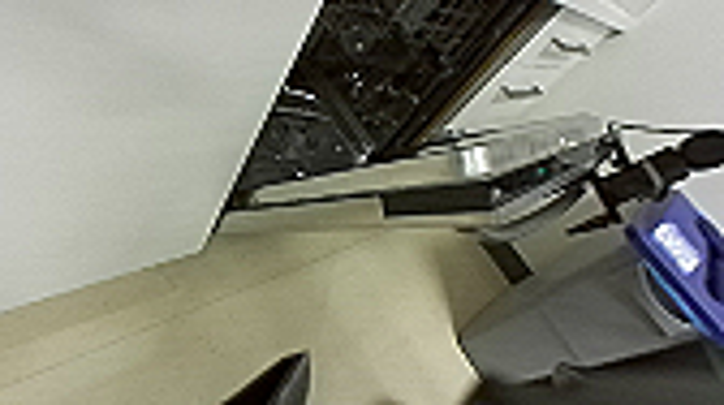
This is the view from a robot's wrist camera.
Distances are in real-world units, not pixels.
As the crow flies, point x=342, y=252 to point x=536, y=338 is 63 cm.
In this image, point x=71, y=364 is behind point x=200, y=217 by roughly 13 cm.
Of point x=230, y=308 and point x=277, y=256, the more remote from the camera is point x=277, y=256.
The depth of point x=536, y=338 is 111 cm.
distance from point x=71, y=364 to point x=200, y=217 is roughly 45 cm
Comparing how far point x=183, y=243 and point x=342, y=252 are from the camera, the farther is point x=342, y=252.
